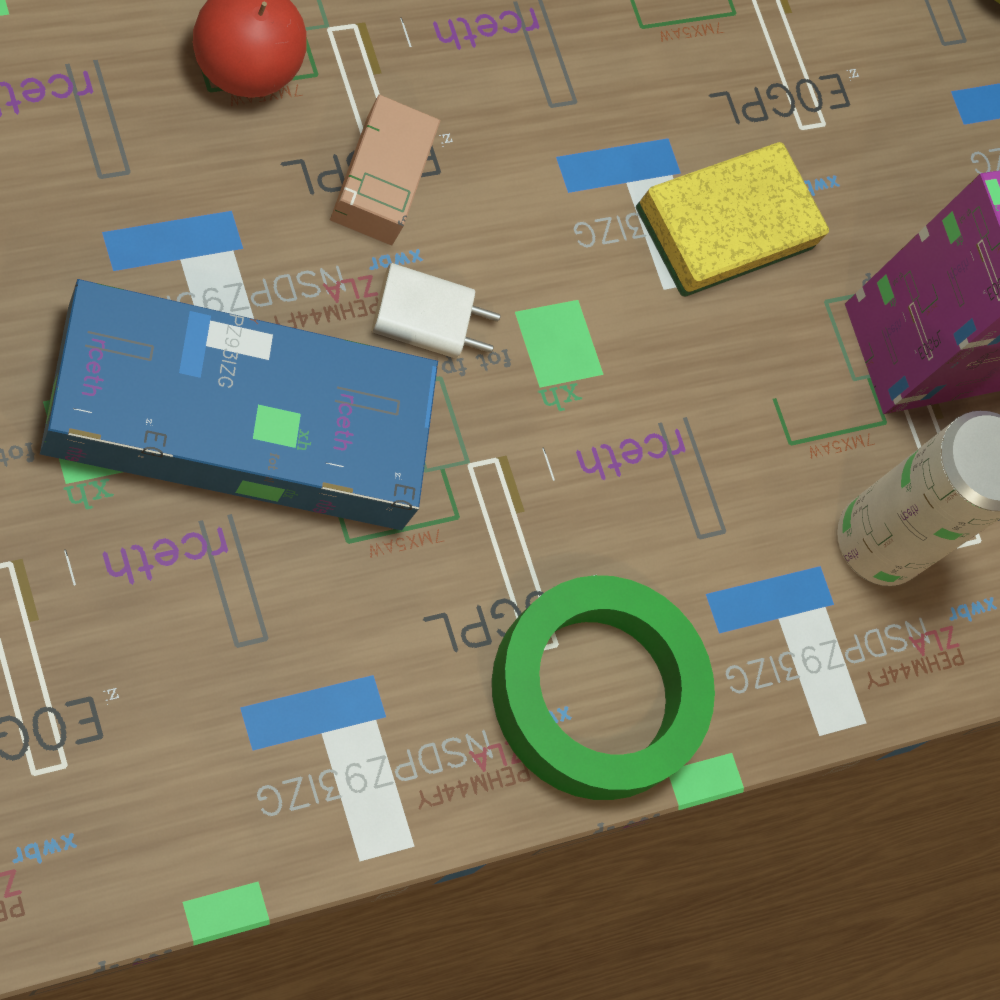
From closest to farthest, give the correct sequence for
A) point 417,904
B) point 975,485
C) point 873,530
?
point 975,485
point 873,530
point 417,904

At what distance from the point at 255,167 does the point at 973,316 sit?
38.4 cm

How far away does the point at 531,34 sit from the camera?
138.4cm

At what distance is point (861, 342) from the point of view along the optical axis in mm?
1375

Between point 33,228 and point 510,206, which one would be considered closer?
point 33,228

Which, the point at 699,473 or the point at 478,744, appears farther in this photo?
the point at 699,473

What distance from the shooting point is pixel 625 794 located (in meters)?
1.237

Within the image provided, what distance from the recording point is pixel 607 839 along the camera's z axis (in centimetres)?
205.9

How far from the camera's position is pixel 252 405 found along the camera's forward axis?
1221 mm

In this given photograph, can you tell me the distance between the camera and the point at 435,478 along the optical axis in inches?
50.25

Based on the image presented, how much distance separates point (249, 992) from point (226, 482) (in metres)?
0.810

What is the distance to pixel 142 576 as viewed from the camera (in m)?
1.213

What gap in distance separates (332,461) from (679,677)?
0.209 m

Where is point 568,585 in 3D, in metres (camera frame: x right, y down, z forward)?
(0.035, 0.043, 1.252)

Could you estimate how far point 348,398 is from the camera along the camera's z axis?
123.8cm

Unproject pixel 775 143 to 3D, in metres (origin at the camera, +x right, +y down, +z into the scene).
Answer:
(0.154, -0.200, 1.380)

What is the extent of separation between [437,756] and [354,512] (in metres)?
0.130
